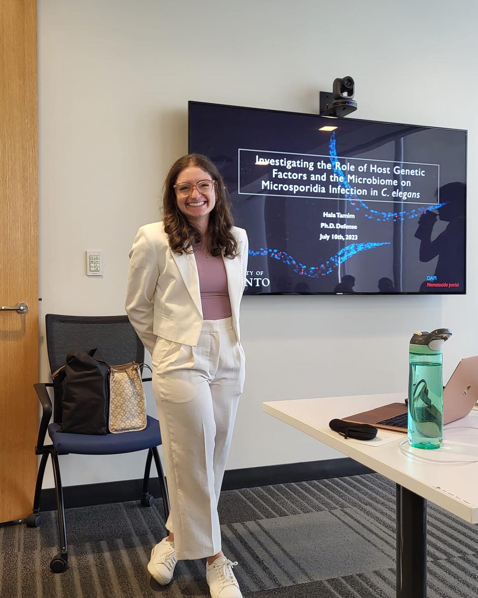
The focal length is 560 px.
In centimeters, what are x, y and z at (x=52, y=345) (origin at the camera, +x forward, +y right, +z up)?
(273, -91, -22)

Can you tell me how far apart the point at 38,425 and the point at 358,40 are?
284cm

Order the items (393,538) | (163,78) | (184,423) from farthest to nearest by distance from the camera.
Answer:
(163,78) > (393,538) > (184,423)

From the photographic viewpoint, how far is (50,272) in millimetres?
2852

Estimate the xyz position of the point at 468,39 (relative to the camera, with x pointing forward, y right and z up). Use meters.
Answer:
(3.62, 1.48, 1.67)

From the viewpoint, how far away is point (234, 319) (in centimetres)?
211

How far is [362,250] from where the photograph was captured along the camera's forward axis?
3.32 m

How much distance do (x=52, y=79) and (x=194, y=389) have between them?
1.82m

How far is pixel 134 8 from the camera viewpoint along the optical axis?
9.66ft

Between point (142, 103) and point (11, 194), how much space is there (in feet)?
2.75

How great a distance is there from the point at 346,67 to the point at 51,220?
1.93 meters

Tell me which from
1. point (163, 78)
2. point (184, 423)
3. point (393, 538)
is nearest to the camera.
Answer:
point (184, 423)

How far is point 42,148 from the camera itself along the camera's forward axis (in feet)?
9.24

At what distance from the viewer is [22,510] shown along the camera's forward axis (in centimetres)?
274

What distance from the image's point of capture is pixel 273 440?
328 cm

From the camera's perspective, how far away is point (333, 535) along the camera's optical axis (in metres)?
2.56

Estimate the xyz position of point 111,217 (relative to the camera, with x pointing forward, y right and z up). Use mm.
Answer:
(2947, -670, 428)

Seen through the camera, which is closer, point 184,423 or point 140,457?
point 184,423

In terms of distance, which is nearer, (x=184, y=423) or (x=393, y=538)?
(x=184, y=423)

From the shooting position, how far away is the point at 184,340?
2023 mm

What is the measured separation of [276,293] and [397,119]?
4.47 feet

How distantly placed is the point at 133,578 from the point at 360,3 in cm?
330

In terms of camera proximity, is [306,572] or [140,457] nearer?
[306,572]
